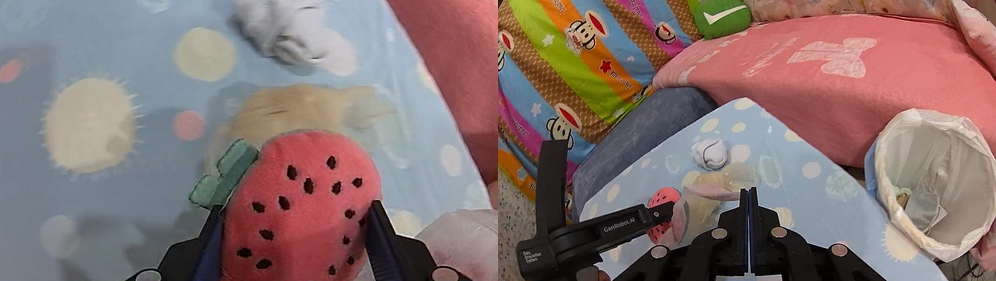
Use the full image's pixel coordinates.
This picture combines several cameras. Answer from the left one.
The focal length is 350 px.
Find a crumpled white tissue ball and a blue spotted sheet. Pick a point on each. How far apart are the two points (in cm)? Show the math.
Crumpled white tissue ball: pixel (288, 27), depth: about 23.0 cm
Blue spotted sheet: pixel (11, 149), depth: about 15.8 cm
Gap in the image plane: about 18.5 cm
Depth gap = 23.0 - 15.8 = 7.2 cm
Total distance = sqrt(gap in the image plane^2 + depth gap^2) = sqrt(18.5^2 + 7.2^2) = 19.9 cm
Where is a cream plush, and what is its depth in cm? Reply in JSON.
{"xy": [311, 106], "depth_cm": 19.1}
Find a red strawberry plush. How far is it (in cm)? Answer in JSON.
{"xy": [300, 229], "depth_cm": 10.4}
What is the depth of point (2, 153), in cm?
15.5
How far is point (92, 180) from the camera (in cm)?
17.4
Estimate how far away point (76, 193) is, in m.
0.17
